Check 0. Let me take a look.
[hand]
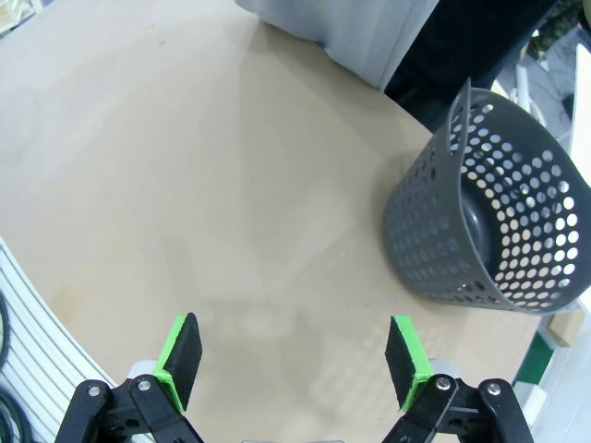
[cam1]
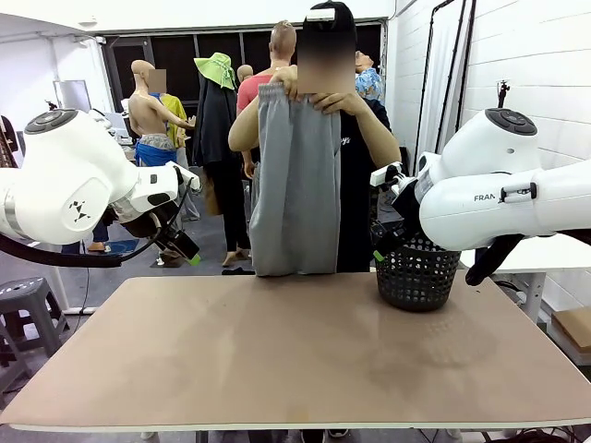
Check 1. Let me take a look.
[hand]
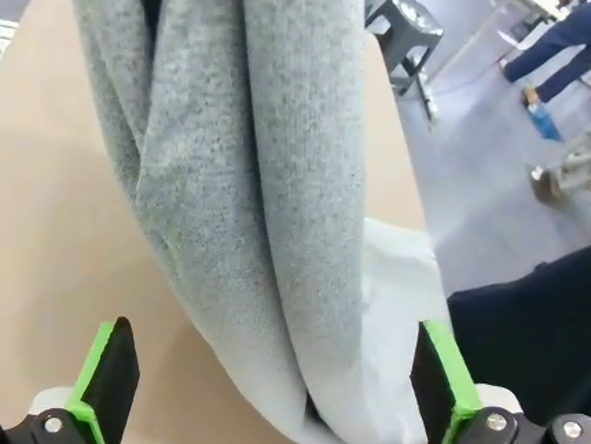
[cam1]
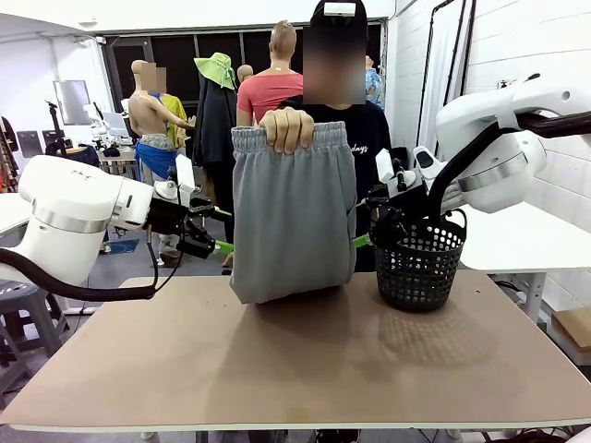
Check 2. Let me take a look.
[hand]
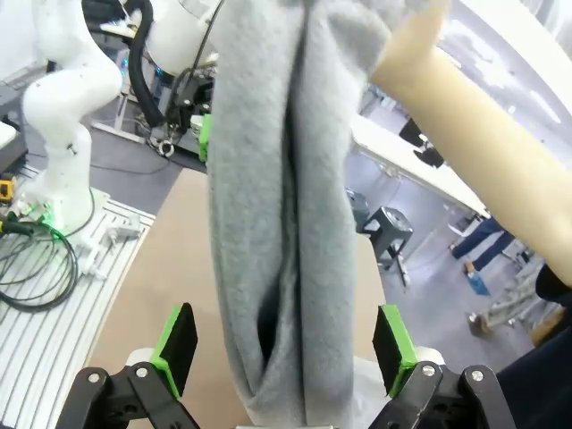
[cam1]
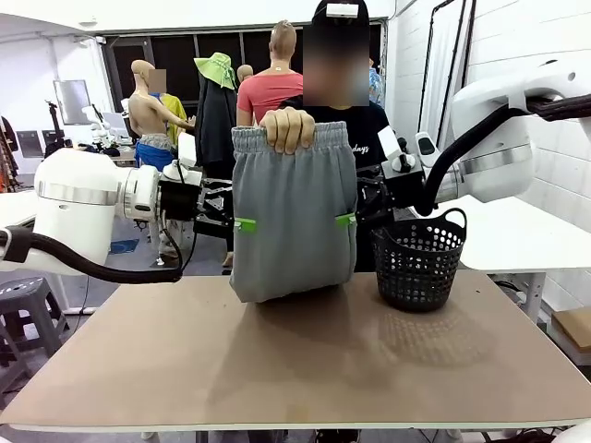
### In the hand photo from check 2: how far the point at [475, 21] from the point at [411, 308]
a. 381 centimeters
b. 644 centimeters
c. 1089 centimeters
a

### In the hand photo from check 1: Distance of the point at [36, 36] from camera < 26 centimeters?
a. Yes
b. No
b

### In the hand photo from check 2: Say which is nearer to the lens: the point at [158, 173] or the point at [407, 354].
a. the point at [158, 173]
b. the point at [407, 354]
b

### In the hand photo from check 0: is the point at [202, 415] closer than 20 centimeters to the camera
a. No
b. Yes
a

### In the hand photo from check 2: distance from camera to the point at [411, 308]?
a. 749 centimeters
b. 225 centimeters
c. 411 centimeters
b

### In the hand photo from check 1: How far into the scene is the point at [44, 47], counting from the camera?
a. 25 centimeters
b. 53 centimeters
b

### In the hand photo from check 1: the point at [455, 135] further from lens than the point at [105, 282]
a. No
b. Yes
b

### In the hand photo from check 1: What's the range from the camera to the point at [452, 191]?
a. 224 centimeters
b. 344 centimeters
a

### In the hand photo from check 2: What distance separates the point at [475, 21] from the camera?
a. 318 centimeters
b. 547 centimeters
a

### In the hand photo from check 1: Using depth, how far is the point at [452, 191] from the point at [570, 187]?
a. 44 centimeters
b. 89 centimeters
b

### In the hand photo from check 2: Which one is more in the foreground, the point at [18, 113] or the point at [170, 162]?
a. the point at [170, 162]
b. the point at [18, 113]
b

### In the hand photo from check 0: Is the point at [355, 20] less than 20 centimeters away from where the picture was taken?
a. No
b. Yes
a

